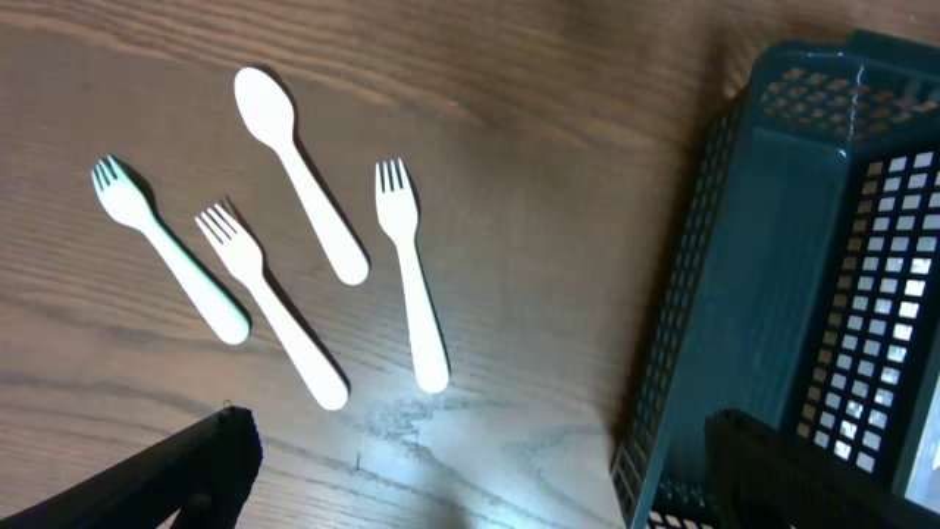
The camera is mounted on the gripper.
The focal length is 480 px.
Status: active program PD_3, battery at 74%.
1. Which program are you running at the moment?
Program PD_3.
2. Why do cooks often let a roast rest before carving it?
Resting helps the meat hold on to its juices when it is cut.
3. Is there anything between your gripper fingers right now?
No, my gripper is open and isn't holding anything.
4. Tell me whether the jaws would still fall short of the white spoon at (301, 177) once pushed 30 centimetres along their axis.
no
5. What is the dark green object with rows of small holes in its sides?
It is a plastic basket.
6. Does the white spoon at (301, 177) lie left or right of the jaws? Tell me briefly.
From what I can see, left.
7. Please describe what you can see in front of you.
I see some light-coloured plastic forks and a spoon lying on a wooden surface, with a dark green basket to the right and my two black gripper fingers at the bottom.
